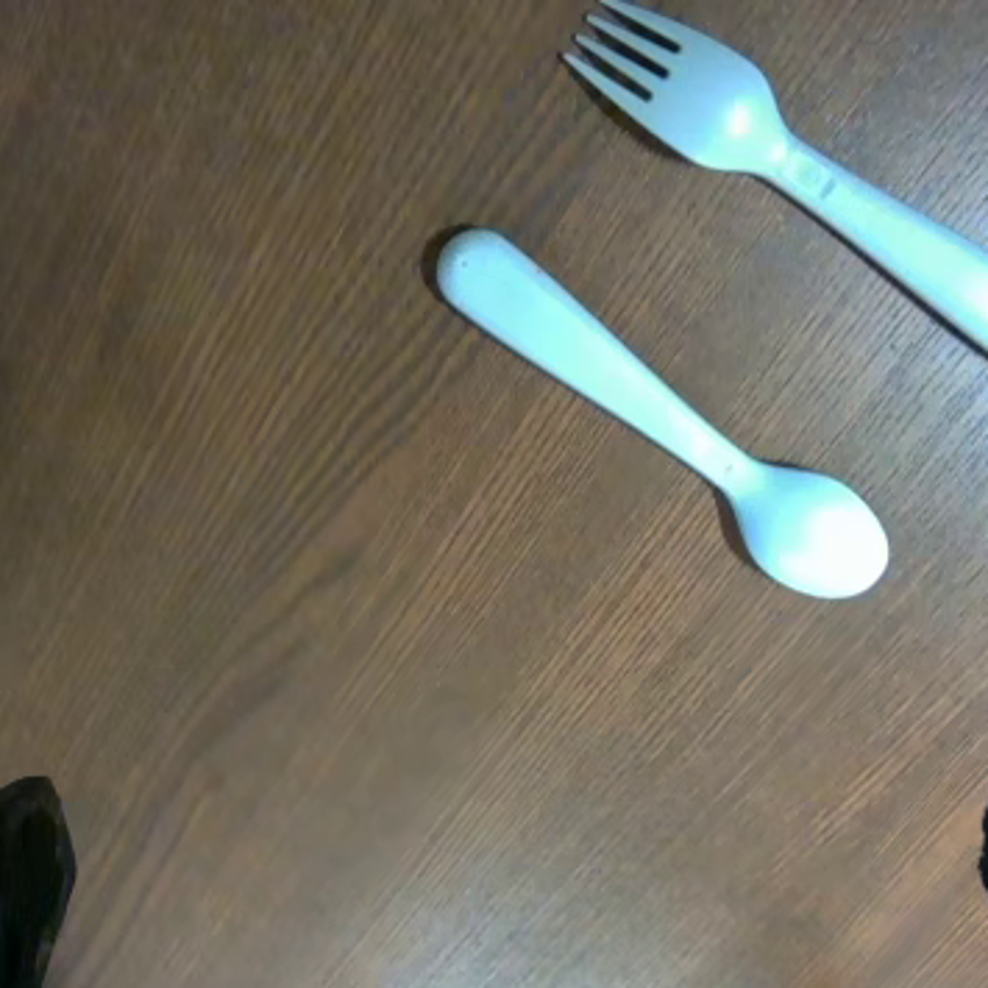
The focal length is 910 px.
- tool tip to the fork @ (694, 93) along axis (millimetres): 167
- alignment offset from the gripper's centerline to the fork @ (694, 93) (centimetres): right 4 / up 7
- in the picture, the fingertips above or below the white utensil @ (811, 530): below
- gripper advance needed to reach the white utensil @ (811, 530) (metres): 0.16
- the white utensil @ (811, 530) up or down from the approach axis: down
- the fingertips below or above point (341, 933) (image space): above
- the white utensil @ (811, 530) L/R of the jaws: right
